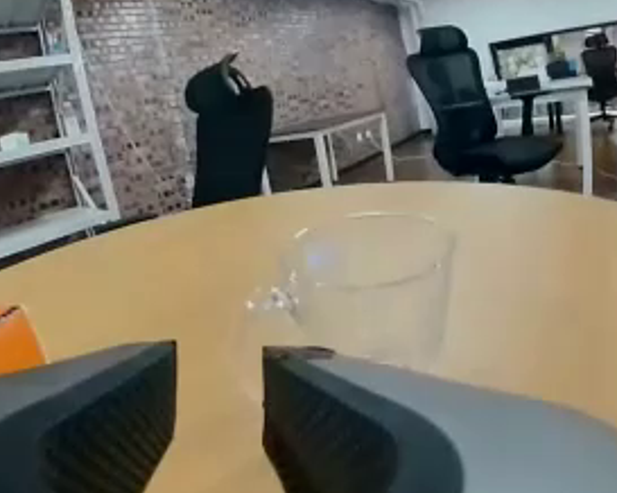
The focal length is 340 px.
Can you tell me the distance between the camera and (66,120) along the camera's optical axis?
134.4 cm

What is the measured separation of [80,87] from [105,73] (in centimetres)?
78.5

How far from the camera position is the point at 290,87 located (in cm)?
331.8

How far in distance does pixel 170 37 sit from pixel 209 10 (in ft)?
1.753

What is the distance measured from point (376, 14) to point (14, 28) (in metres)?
5.011

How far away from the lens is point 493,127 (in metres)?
1.914

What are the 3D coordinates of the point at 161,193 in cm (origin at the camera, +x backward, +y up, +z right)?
(-234.8, 37.6, -107.9)

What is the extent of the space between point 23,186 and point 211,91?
60.11 inches

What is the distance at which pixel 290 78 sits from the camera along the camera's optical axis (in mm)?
3305

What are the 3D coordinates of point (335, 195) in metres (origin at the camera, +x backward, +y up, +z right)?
(-0.611, 0.088, 0.049)

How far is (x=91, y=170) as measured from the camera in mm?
1910

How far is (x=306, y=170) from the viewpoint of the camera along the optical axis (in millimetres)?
3655

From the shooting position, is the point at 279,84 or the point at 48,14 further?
the point at 279,84

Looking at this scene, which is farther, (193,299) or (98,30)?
(98,30)

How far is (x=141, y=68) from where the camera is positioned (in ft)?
6.777

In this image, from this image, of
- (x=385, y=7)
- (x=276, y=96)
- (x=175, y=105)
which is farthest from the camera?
(x=385, y=7)

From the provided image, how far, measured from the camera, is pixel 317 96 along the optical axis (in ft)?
12.019

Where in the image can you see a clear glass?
(371, 283)
